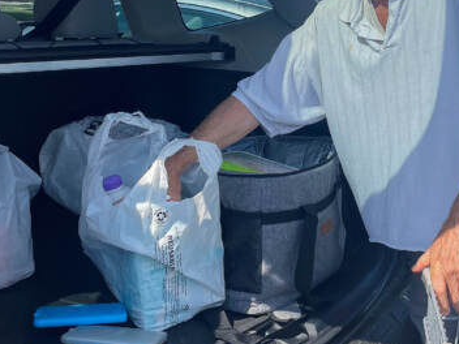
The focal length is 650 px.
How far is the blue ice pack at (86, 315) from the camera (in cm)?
185.6
